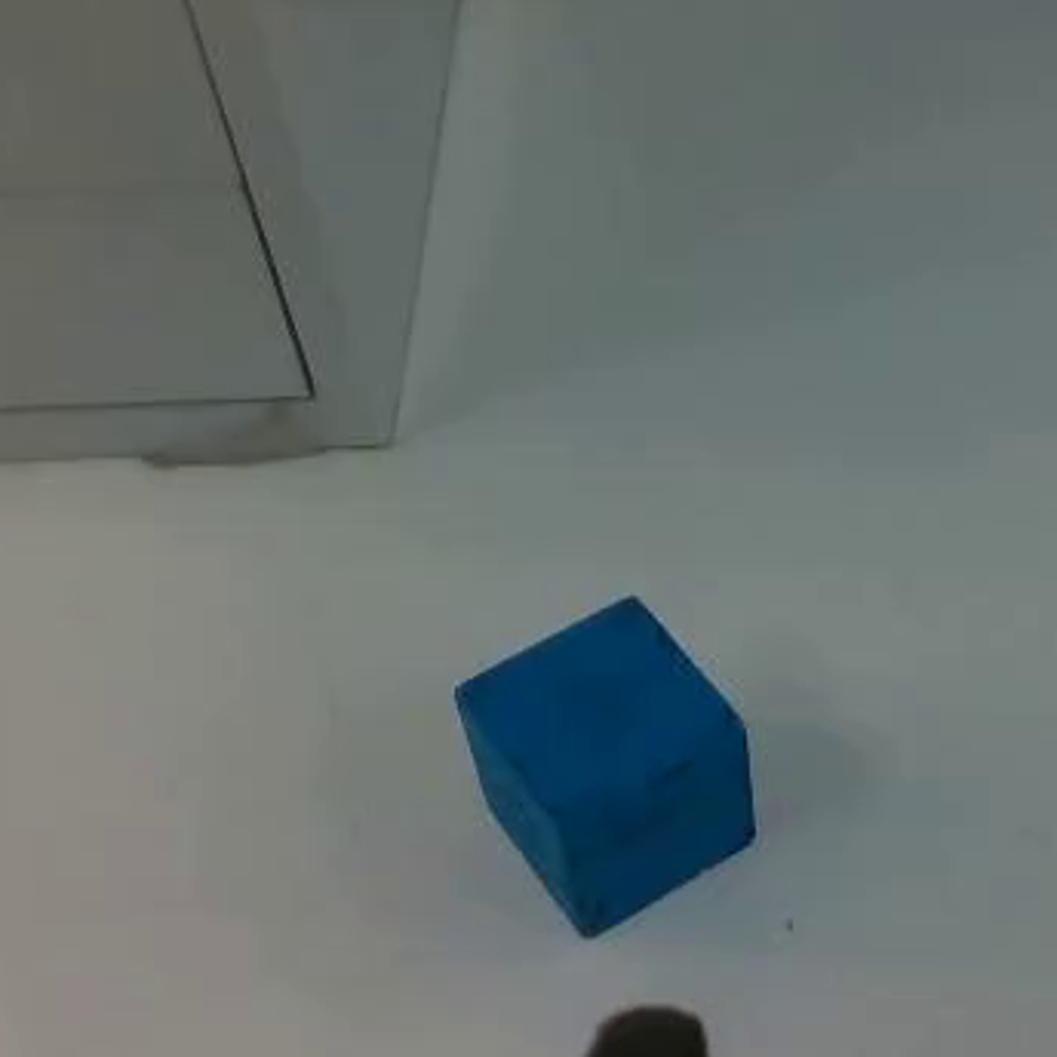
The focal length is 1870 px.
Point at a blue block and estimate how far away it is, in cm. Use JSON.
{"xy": [603, 760], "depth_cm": 41.6}
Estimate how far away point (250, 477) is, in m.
0.548
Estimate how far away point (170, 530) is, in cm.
53.6
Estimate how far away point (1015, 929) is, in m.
0.441
